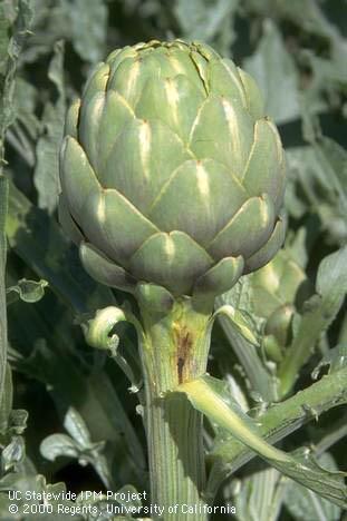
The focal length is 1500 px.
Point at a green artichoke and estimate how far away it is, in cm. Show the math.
Position in the image: (171, 171)
Edge pixels: (151, 42), (191, 294)
Span in the image = √((191 - 151)² + (294 - 42)²) = 255 px
Real span ≈ 10.3 cm
Distance = focal length × real span / span in the image = 1500 × 10.3 / 255 = 60.6 cm
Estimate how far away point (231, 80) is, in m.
0.614
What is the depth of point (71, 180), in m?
0.616
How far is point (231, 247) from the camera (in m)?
0.612
